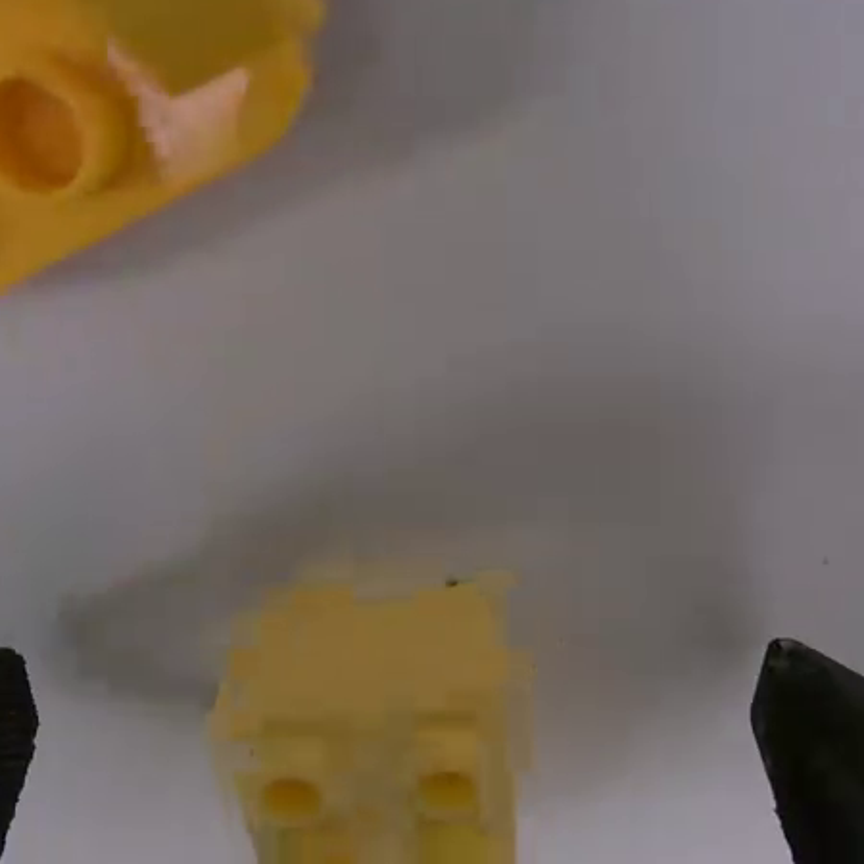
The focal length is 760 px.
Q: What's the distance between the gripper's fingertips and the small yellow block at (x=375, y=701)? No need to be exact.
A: ~0.02 meters
